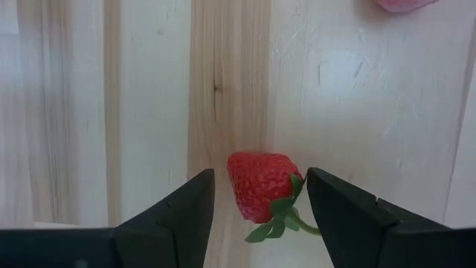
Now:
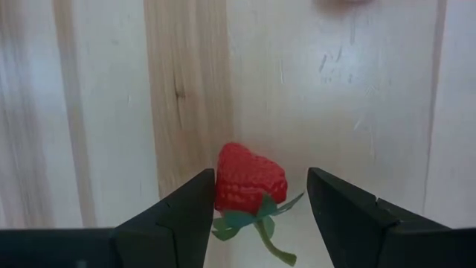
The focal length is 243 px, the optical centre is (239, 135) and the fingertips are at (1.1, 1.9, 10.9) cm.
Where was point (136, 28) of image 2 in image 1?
[182, 21]
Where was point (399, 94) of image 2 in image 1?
[429, 107]
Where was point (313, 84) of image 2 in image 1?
[347, 89]
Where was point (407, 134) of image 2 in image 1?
[434, 146]
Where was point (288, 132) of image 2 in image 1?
[319, 134]
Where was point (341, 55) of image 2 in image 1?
[377, 64]
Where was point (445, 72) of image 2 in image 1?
[475, 89]
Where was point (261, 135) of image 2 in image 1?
[293, 134]
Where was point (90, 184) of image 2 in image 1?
[119, 172]
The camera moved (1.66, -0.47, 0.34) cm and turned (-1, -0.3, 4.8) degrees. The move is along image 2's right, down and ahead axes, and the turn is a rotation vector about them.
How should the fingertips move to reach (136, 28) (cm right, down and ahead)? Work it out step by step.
Same point in image 1: (182, 21)
Lens distortion: small
Corrected for the turn = (182, 21) rotated by (1, 0.3, -4.8) degrees = (173, 21)
Shift in x = 173 − 136 = 37 px
Pixels from centre = 173 − 239 = -66 px
Depth = (focal length × move right − pixels from centre × move ahead) / shift = (243 × 1.66 − (-66) × 0.34) / 37 = (403.38 − (-22.44)) / 37 = 425.82 / 37 = 11.5 cm
Right of the camera = (x − centre x) × depth / focal length = (136 − 239) × 11.5 / 243 = -4.9 cm
Down from the camera = (y − centre y) × depth / focal length = (28 − 135) × 11.5 / 243 = -5.1 cm
From the fingertips = (right, down, depth) − fingertips = (-4.9, -5.1, 11.5) − (1.1, 1.9, 10.9) = (-6.0, -7.0, 0.6) cm
Is that point where the fingertips would close? no
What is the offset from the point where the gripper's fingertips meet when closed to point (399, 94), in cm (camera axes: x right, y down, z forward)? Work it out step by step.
Same point in image 1: (429, 107)
Lens distortion: small, but there's too little parallax to triangulate reliably
Depth ≈ 11.2 cm
Right of the camera = (x − centre x) × depth / focal length = (399 − 239) × 11.2 / 243 = 7.4 cm
Down from the camera = (y − centre y) × depth / focal length = (94 − 135) × 11.2 / 243 = -1.9 cm
From the fingertips = (right, down, depth) − fingertips = (7.4, -1.9, 11.2) − (1.1, 1.9, 10.9) = (6.3, -3.8, 0.3) cm
Is that point where the fingertips would close? no
